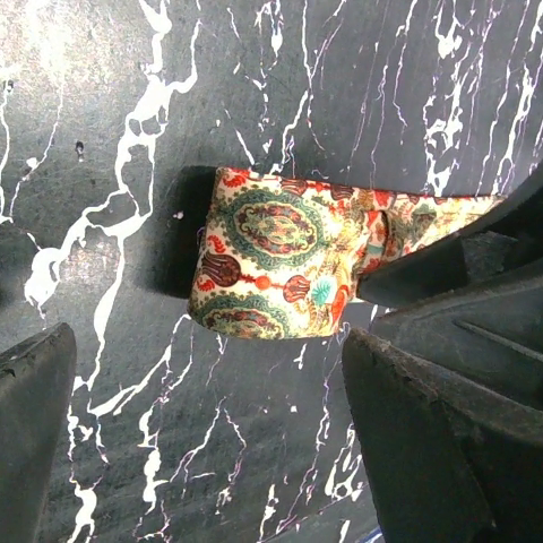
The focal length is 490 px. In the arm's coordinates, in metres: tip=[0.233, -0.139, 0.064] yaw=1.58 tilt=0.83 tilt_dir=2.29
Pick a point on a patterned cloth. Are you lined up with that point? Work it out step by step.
Patterned cloth: pixel (302, 234)
Spot straight below the gripper: (122, 283)
Error right in the picture ≈ 0.059 m
Error up in the picture ≈ 0.016 m
Picture right, in the arm's axes = (cos(yaw), sin(yaw)) = (cos(1.58), sin(1.58)) = (-0.009, 1.000)
Picture up, in the arm's axes = (-sin(yaw), cos(yaw)) = (-1.000, -0.009)
Move = error right × picture right + error up × picture up = 0.059 × (-0.009, 1.000) + 0.016 × (-1.000, -0.009) = (-0.017, 0.059) m
Goal = tip + move = (0.233, -0.139) + (-0.017, 0.059) = (0.216, -0.080) m
Distance to move = √((-0.017)² + 0.059²) = 0.061 m
Lined up (within 0.02 m)? 0.061 ≥ 0.02, so no
